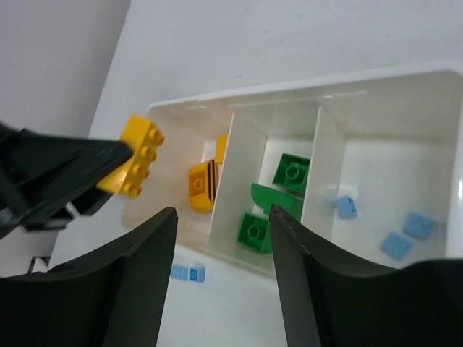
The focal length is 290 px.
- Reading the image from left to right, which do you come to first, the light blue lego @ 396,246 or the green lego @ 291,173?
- the green lego
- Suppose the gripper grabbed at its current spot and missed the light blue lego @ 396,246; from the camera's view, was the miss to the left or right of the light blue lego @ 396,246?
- left
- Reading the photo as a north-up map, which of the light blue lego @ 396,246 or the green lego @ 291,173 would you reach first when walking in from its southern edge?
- the light blue lego
